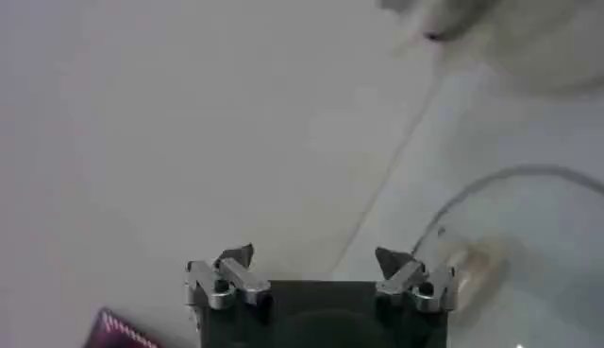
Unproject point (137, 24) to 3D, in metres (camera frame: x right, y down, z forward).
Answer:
(-0.313, -0.289, 0.596)

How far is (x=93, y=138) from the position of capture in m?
0.643

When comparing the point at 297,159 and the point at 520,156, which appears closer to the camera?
the point at 520,156

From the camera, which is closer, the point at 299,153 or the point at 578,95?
the point at 578,95

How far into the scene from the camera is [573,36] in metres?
0.264

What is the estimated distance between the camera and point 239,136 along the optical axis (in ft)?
2.156

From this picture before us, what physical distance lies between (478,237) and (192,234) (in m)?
0.563

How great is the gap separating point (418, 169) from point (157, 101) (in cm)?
53.1

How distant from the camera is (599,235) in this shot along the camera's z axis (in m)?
0.244

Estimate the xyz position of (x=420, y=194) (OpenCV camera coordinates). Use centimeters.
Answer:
(20.4, 3.4, 52.6)

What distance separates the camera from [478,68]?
51.4 cm

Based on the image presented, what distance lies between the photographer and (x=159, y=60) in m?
0.616

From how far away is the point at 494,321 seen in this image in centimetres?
29.8

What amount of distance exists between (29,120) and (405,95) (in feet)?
2.520

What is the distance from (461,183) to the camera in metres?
0.433

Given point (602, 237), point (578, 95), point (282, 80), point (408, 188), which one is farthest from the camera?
point (282, 80)

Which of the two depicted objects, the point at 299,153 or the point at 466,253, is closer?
the point at 466,253

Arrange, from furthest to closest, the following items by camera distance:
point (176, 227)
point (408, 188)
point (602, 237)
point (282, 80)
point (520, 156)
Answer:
point (176, 227), point (282, 80), point (408, 188), point (520, 156), point (602, 237)

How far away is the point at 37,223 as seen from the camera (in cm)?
67.4

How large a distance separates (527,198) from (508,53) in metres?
0.147

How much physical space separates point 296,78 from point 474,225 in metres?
0.428

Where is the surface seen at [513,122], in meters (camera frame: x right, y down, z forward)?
(0.266, -0.064, 0.384)

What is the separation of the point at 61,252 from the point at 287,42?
0.674 meters
